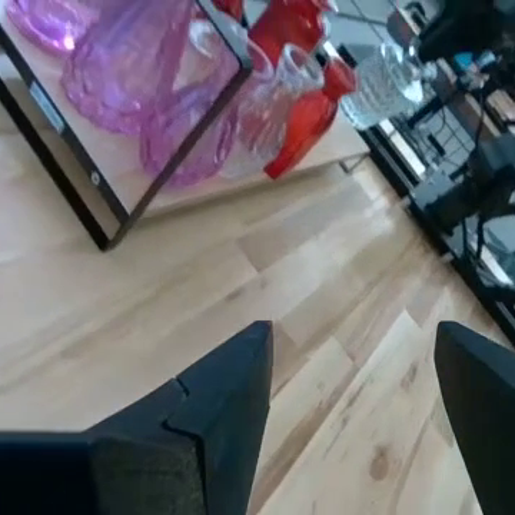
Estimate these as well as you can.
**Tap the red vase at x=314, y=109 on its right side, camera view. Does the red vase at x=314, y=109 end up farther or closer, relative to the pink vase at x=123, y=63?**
Closer

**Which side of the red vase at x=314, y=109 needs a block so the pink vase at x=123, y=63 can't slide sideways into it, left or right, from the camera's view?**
Left

